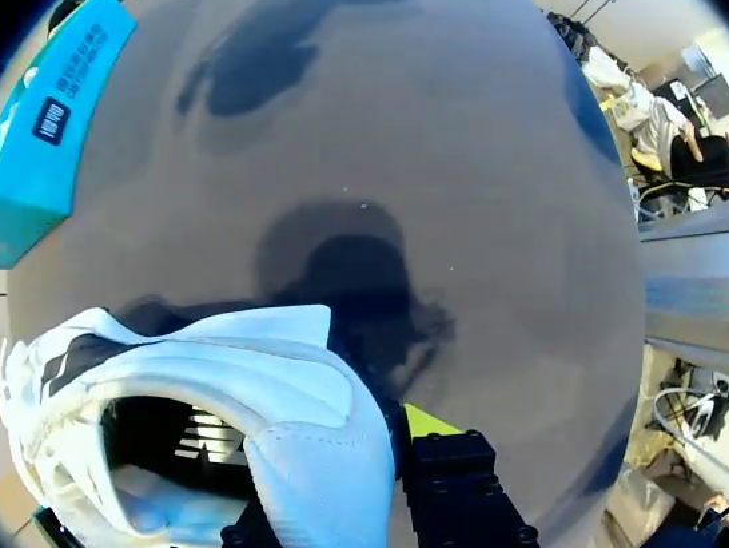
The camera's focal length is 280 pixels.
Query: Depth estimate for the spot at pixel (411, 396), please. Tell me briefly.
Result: It's roughly 19.1 cm from the lens.
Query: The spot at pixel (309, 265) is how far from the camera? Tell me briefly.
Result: Roughly 19.2 cm from the viewpoint.
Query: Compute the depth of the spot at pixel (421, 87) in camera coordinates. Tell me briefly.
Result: The camera is 20.2 cm from the spot at pixel (421, 87).
